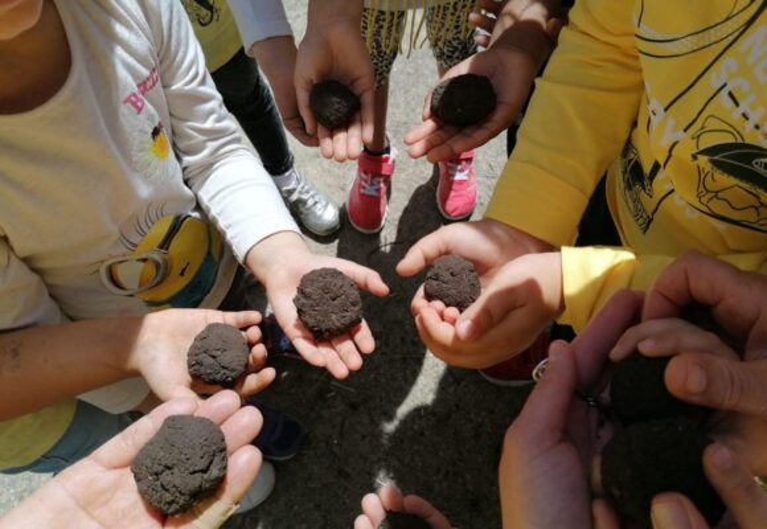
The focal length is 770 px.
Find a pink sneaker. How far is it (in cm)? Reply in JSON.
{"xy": [370, 192], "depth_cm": 126.7}
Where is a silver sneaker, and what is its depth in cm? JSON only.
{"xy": [311, 206], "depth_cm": 127.5}
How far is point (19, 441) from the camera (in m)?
0.863
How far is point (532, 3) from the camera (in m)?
1.033
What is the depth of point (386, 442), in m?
1.118
